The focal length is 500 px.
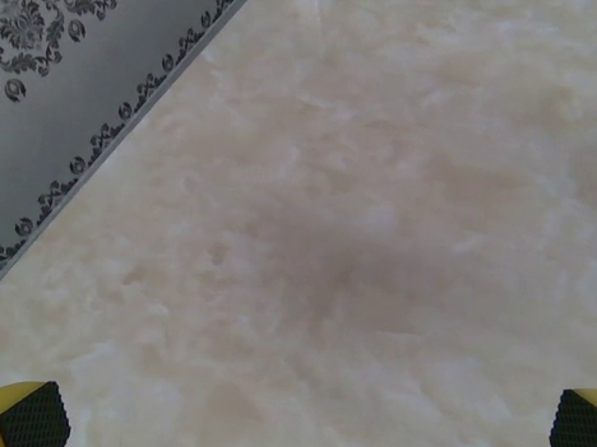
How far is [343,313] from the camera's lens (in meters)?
0.257

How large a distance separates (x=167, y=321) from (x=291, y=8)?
26.0cm

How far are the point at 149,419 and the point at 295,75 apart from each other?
0.778 ft

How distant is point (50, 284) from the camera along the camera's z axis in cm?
29.0

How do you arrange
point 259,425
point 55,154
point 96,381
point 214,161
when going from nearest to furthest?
point 259,425, point 96,381, point 214,161, point 55,154

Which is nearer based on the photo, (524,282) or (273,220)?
(524,282)

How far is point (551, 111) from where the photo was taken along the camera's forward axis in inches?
12.02

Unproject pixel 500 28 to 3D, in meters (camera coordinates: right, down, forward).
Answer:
(0.142, -0.137, 0.349)

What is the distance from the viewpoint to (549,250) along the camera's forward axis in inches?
10.21

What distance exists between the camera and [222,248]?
0.941 ft

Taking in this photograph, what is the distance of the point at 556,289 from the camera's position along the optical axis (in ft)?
0.812

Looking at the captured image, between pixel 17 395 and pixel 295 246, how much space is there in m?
0.204

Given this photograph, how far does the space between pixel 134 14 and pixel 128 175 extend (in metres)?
0.139

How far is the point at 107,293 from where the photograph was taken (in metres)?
0.282

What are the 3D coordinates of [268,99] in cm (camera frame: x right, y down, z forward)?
(-2.0, -8.4, 34.3)

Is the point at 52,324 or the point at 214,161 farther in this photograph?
the point at 214,161

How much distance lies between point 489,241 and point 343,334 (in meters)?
0.093

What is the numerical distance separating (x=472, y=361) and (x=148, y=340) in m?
0.164

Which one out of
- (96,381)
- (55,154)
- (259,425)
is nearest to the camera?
(259,425)

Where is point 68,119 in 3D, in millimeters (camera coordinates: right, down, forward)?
(-163, -74, 357)

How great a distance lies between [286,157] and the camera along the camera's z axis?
1.034 ft

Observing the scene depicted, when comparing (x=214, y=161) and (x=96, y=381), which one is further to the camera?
(x=214, y=161)

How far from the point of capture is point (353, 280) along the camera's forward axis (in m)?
0.266
